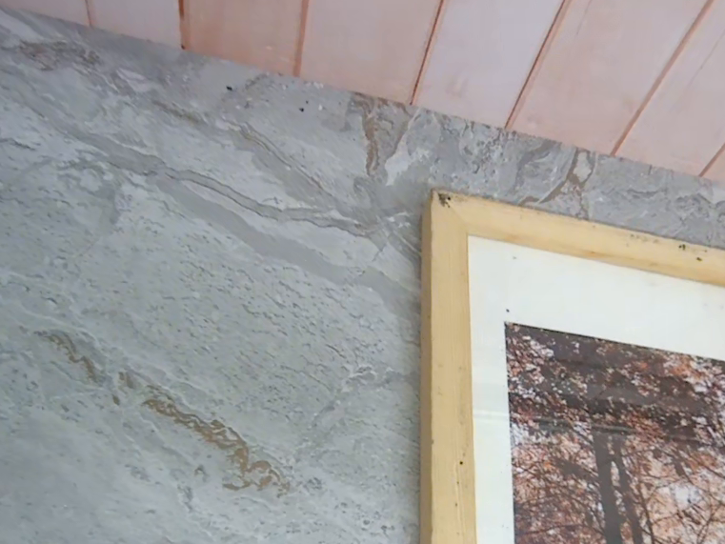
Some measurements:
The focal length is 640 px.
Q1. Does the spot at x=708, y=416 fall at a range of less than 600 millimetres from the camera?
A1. Yes

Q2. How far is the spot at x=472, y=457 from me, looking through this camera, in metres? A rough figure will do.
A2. 0.28 metres

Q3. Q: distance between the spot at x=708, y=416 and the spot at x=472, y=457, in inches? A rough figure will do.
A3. 6 inches

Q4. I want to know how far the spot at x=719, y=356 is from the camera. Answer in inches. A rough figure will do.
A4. 14 inches

